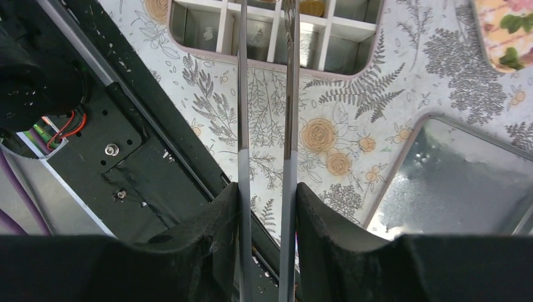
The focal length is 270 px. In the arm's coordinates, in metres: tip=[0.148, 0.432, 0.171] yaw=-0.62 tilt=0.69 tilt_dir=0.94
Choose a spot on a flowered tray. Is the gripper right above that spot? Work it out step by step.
Flowered tray: at (504, 16)
Going straight down, the gripper lands at: (269, 144)
Gap right in the image ≈ 0.247 m
Gap up in the image ≈ 0.133 m
Image right, in the arm's axes = (cos(yaw), sin(yaw)) = (cos(-0.62), sin(-0.62)) = (0.814, -0.581)
Image up, in the arm's axes = (-sin(yaw), cos(yaw)) = (0.581, 0.814)
Move = gap right × image right + gap up × image up = 0.247 × (0.814, -0.581) + 0.133 × (0.581, 0.814) = (0.278, -0.035) m
Target = tip + move = (0.148, 0.432) + (0.278, -0.035) = (0.426, 0.397) m
Distance to move = √(0.278² + (-0.035)²) = 0.280 m
Lined up (within 0.02 m)? 0.280 ≥ 0.02, so no
